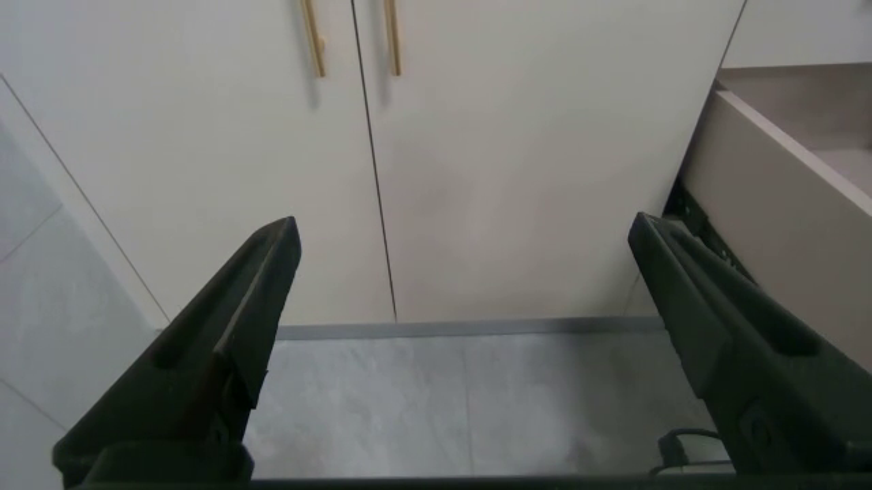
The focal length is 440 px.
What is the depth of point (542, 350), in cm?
83.5
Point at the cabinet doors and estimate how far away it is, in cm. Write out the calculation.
Pixel: (517, 138)
Edge pixels: (379, 160), (680, 160)
Span in the image = 680 - 379 = 301 px
True span ≈ 38.5 cm
Depth = focal length × true span / span in the image = 440 × 38.5 / 301 = 56.3 cm
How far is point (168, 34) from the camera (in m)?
0.447
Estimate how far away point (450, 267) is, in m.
0.682
